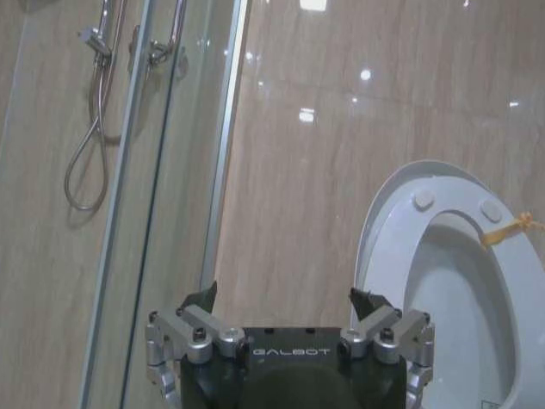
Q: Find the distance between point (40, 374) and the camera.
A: 36.2 inches.
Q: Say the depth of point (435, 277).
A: 24.7 inches.
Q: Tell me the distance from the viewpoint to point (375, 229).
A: 23.4 inches.
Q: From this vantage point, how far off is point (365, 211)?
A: 35.3 inches.
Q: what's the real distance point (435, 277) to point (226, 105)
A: 27.8 inches.
